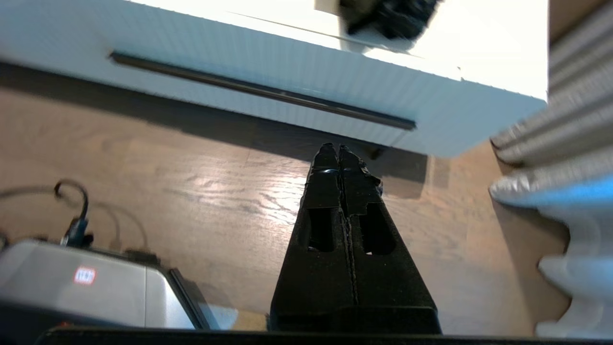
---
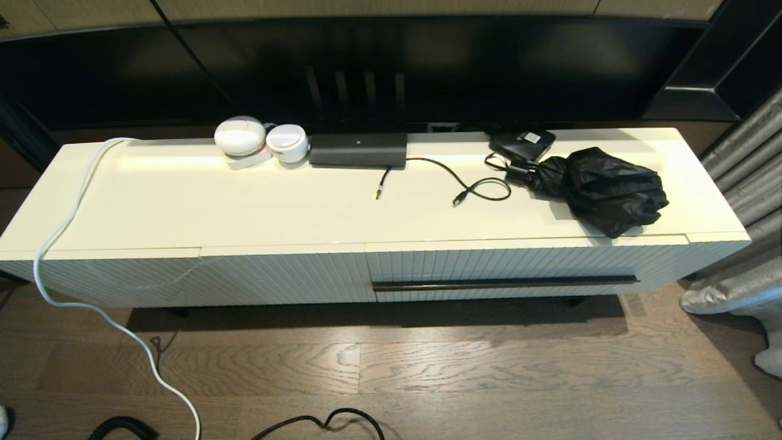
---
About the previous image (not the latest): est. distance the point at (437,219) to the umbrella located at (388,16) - 58.5 cm.
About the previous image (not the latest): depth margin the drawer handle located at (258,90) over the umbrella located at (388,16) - 19.1 cm.
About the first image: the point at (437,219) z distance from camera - 81.7 cm.
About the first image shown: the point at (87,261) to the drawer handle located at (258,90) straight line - 41.0 cm.
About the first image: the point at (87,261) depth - 49.9 cm.
